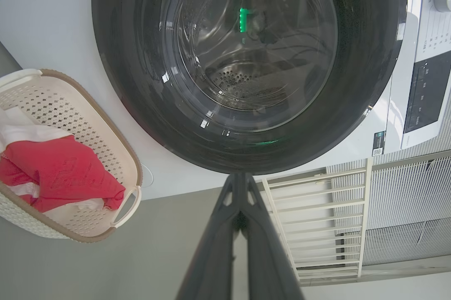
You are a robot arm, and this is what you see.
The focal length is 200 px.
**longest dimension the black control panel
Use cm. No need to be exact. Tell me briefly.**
Looks like 15cm.

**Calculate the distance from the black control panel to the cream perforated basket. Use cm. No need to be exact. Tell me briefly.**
Best guess: 73cm.

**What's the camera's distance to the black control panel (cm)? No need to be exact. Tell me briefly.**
Somewhere near 39cm.

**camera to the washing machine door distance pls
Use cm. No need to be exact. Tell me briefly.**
Somewhere near 40cm.

